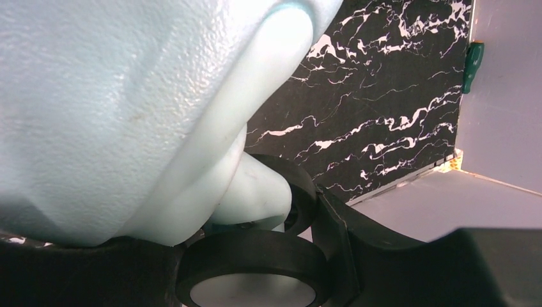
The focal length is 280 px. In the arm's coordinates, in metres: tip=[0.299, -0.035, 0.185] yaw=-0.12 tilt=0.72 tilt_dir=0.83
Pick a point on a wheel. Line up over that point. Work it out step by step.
Wheel: at (249, 268)
Going straight down, the gripper lands at: (256, 189)
Gap right in the image ~ -0.029 m
Gap up in the image ~ 0.003 m
Image right, in the arm's axes = (cos(yaw), sin(yaw)) = (cos(-0.12), sin(-0.12)) = (0.993, -0.120)
Image up, in the arm's axes = (-sin(yaw), cos(yaw)) = (0.120, 0.993)
Move = gap right * image right + gap up * image up = -0.029 * (0.993, -0.120) + 0.003 * (0.120, 0.993) = (-0.028, 0.006) m
Goal = tip + move = (0.299, -0.035) + (-0.028, 0.006) = (0.271, -0.029) m
Distance to move = sqrt((-0.028)**2 + 0.006**2) = 0.029 m
Lined up before moving (within 0.02 m)? 0.029 >= 0.02, so no
